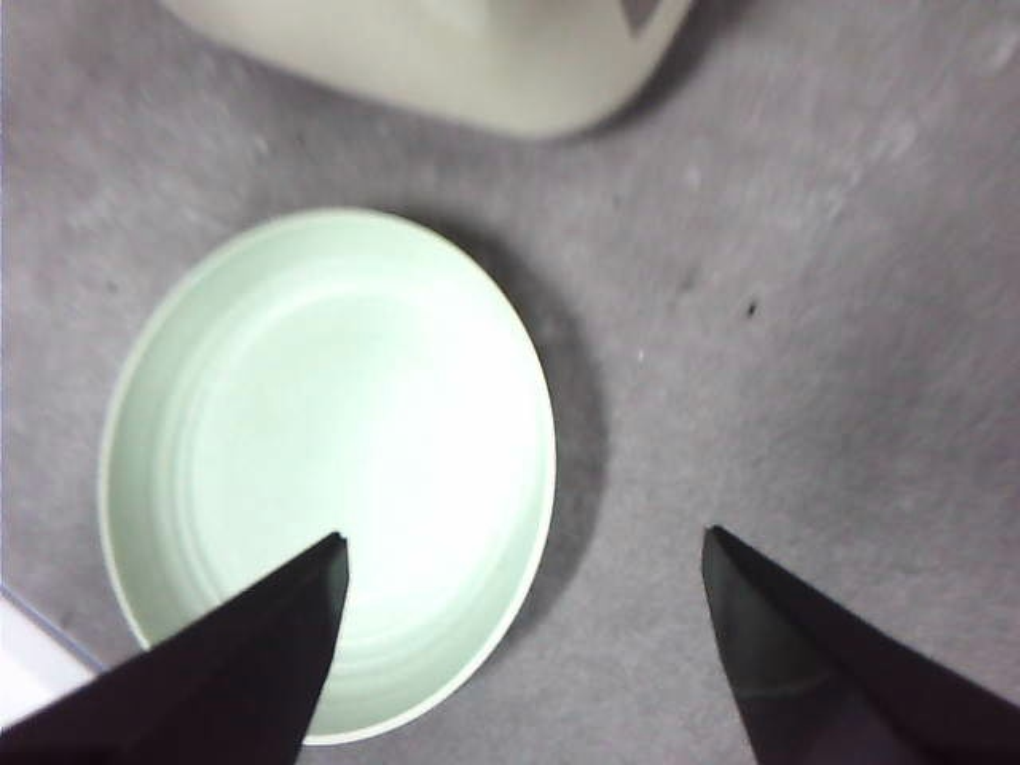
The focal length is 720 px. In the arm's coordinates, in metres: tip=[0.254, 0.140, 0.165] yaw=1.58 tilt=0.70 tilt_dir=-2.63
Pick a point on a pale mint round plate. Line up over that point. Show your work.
Pale mint round plate: at (209, 367)
Where the gripper would land: (673, 551)
Offset right in the picture: about -0.190 m
Offset up in the picture: about 0.076 m
Picture right, in the arm's axes = (cos(yaw), sin(yaw)) = (cos(1.58), sin(1.58)) = (-0.009, 1.000)
Picture up, in the arm's axes = (-sin(yaw), cos(yaw)) = (-1.000, -0.009)
Move = offset right * picture right + offset up * picture up = -0.190 * (-0.009, 1.000) + 0.076 * (-1.000, -0.009) = (-0.074, -0.191) m
New position = tip + move = (0.254, 0.140) + (-0.074, -0.191) = (0.180, -0.051) m
Length of the move = sqrt((-0.074)^2 + (-0.191)^2) = 0.205 m
Already lined up (within 0.02 m)? 0.205 >= 0.02, so no
